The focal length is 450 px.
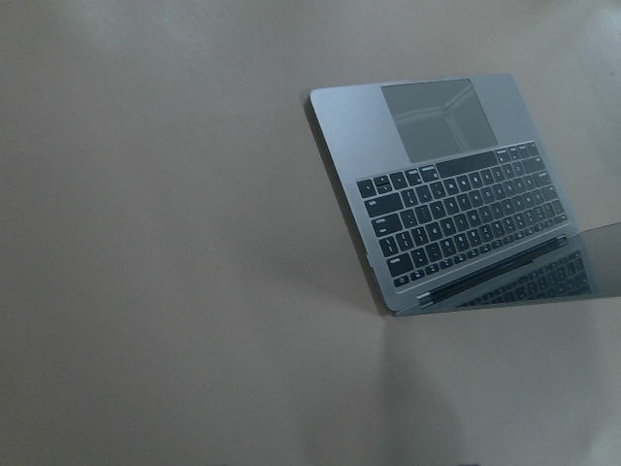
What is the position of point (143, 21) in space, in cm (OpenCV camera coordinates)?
(-13.5, -17.1, 36.1)

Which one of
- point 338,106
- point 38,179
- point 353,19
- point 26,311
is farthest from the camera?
point 353,19

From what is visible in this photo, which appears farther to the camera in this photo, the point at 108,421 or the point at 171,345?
the point at 171,345

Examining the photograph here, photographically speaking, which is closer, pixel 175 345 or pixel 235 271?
pixel 175 345

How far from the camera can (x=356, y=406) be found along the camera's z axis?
13.94 inches

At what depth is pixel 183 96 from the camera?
359 millimetres

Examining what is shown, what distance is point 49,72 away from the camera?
12.50 inches

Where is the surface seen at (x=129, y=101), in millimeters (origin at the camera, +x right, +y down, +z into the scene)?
(-136, -100, 338)

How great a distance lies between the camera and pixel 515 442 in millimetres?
416

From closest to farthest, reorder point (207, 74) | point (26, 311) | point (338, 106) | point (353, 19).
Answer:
point (26, 311), point (207, 74), point (338, 106), point (353, 19)

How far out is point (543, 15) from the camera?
654 mm

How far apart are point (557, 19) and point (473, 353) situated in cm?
54.4

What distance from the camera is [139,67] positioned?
1.144 feet

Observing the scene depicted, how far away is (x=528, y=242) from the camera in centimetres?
48.4

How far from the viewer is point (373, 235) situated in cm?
39.4

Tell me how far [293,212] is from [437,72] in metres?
0.264

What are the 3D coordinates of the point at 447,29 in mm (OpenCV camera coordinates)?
(165, -247, 540)

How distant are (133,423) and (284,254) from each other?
15.8cm

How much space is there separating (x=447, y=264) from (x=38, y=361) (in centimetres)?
33.4

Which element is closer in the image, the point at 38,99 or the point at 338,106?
the point at 38,99

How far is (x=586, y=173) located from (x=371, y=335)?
41.3cm

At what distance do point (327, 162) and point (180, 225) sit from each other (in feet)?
0.477

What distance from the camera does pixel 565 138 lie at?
591mm
